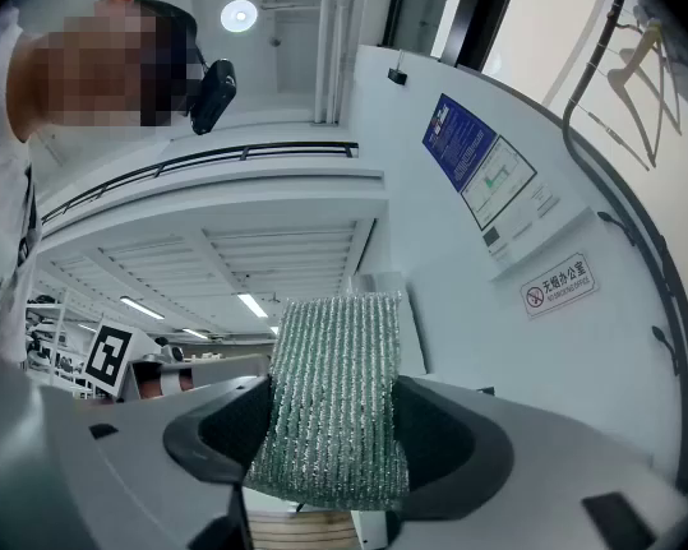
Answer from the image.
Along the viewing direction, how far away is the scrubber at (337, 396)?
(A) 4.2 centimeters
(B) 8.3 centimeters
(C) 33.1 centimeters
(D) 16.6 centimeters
(B)
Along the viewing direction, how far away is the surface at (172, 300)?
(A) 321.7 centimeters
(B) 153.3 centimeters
(A)
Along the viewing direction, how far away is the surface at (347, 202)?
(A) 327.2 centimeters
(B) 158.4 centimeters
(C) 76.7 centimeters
(B)
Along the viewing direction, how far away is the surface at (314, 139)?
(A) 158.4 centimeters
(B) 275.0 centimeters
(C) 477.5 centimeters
(B)
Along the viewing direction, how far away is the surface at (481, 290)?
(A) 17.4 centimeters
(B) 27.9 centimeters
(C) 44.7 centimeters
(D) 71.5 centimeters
(D)
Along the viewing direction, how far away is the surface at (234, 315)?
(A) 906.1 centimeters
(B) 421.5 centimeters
(B)
